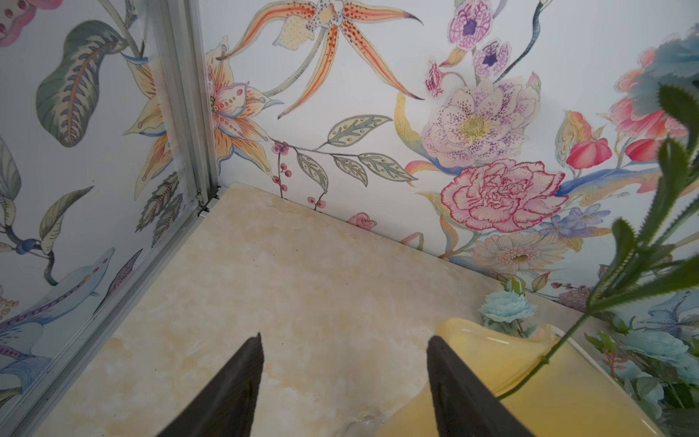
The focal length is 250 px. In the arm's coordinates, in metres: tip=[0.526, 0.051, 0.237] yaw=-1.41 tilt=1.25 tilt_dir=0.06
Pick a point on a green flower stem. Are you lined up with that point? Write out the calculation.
Green flower stem: at (561, 342)
Spot straight below the gripper: (283, 420)
Error right in the picture ≈ 0.128 m
Error up in the picture ≈ 0.016 m
Picture right, in the arm's axes = (cos(yaw), sin(yaw)) = (cos(-1.41), sin(-1.41)) = (0.160, -0.987)
Picture up, in the arm's axes = (-sin(yaw), cos(yaw)) = (0.987, 0.160)
Move = error right × picture right + error up × picture up = 0.128 × (0.160, -0.987) + 0.016 × (0.987, 0.160) = (0.036, -0.124) m
Goal = tip + move = (0.526, 0.051) + (0.036, -0.124) = (0.562, -0.073) m
Length of the move = √(0.036² + (-0.124)²) = 0.129 m
Lined up (within 0.02 m)? 0.129 ≥ 0.02, so no
